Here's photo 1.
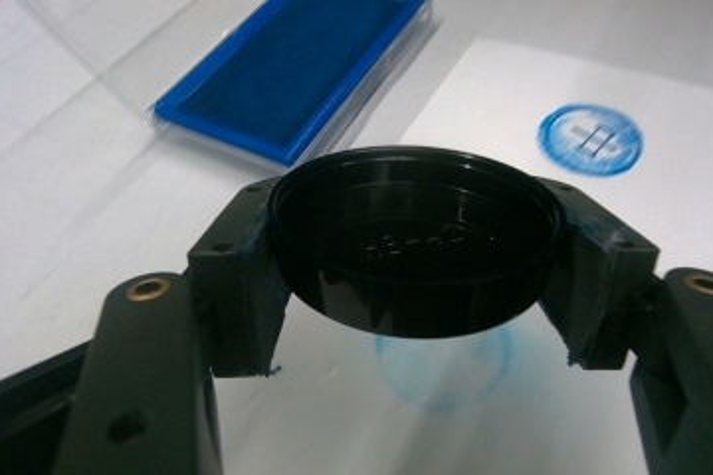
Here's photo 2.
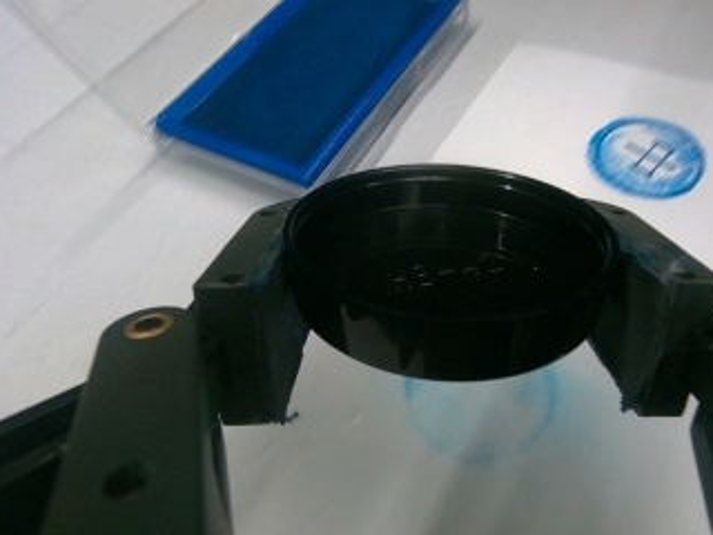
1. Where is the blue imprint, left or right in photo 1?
right
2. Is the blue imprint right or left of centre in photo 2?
right
